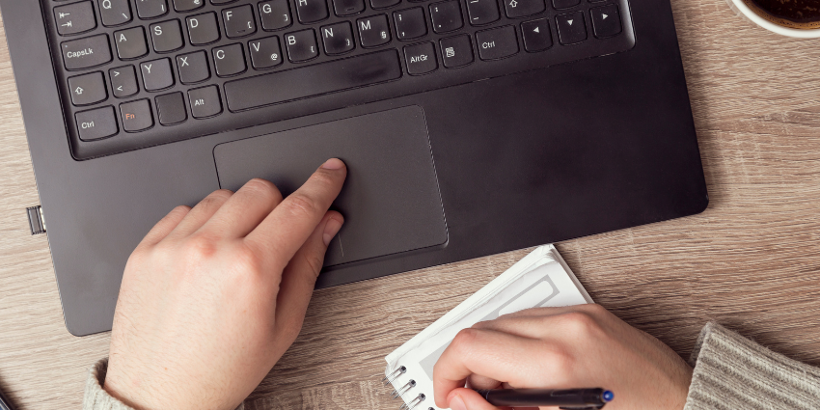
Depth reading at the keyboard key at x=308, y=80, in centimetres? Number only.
35.5
